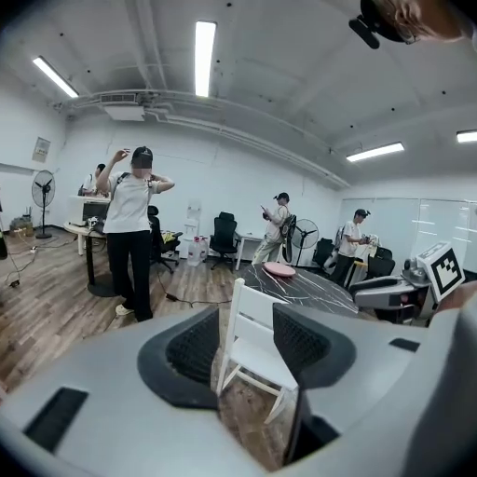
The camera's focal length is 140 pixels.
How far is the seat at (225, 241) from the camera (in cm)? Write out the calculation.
Physical span ≈ 57.7 cm
Edge pixels: (211, 239), (237, 244)
Span in the image = √((237 - 211)² + (244 - 239)²) = 26 px
Depth = focal length × physical span / span in the image = 140 × 57.7 / 26 = 310.7 cm
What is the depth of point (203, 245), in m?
2.778
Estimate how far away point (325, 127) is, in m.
2.579
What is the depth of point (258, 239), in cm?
289.5
